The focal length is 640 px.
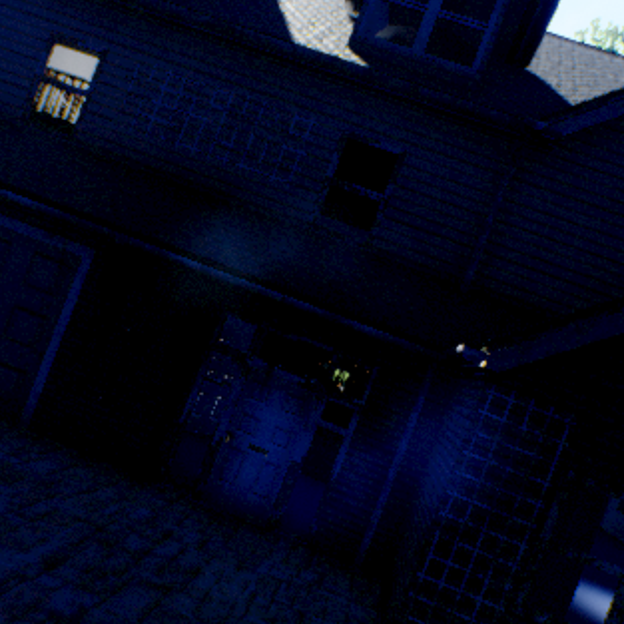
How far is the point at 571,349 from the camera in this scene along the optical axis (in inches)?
266

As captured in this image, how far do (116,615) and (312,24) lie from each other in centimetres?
930

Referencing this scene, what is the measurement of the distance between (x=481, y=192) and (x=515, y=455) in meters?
4.34

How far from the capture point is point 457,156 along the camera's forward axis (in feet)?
31.5

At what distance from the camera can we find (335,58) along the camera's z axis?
9492mm

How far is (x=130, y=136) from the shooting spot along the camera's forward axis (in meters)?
10.2

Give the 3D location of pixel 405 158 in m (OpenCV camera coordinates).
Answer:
(1.41, -2.28, 9.69)

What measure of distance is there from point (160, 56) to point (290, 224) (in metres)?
3.41

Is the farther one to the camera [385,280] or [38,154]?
[38,154]

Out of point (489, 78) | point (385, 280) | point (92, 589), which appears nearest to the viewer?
point (92, 589)

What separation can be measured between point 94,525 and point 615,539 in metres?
23.2

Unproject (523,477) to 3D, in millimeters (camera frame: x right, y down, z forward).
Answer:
(2252, 1772, 6685)

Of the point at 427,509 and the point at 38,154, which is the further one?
the point at 38,154

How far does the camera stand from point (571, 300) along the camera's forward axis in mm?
9230

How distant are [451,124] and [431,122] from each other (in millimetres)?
297

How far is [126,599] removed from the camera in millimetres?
5839

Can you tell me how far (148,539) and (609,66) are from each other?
12728mm

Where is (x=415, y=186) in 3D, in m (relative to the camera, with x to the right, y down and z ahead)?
(1.56, -1.86, 9.64)

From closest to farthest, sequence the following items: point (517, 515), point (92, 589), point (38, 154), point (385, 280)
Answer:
point (92, 589)
point (517, 515)
point (385, 280)
point (38, 154)

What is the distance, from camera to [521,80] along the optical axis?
1095 cm

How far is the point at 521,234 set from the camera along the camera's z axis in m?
9.40

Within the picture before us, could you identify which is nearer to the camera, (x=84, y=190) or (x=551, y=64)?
(x=84, y=190)

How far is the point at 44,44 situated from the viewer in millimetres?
10508
